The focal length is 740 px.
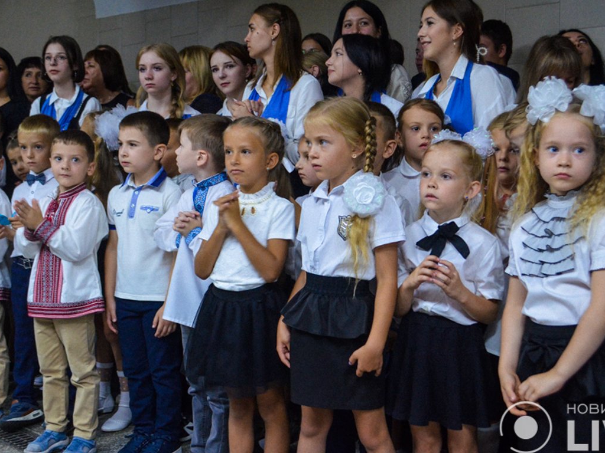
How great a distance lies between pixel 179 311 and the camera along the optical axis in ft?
9.45

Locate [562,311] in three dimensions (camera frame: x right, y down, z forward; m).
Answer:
(0.70, 0.23, 2.02)

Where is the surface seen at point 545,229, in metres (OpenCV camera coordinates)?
(0.67, 0.01, 2.07)

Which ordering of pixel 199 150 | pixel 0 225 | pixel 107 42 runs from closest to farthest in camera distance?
pixel 199 150
pixel 0 225
pixel 107 42

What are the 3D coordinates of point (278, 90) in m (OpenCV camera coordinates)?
(-0.11, -0.60, 3.25)

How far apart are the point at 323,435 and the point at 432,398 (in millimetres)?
398

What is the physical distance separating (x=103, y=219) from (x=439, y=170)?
161 centimetres

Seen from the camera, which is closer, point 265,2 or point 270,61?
point 270,61

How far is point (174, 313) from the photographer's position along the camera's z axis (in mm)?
2880

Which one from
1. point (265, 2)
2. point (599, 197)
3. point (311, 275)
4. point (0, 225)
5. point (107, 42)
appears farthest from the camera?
point (107, 42)

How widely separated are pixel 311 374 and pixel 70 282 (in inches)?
51.9

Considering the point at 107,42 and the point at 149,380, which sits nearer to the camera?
the point at 149,380

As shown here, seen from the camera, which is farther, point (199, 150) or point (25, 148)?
point (25, 148)

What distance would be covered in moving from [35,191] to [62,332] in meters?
0.75

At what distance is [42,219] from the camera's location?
3.14m

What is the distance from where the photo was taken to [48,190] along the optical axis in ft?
11.5

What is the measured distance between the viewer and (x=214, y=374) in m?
2.52

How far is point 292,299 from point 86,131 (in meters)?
1.88

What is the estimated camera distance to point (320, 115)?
238 cm

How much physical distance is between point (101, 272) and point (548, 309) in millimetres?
2177

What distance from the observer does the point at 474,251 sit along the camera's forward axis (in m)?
2.30

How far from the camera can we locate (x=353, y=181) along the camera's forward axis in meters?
2.27

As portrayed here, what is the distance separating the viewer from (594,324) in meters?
1.92
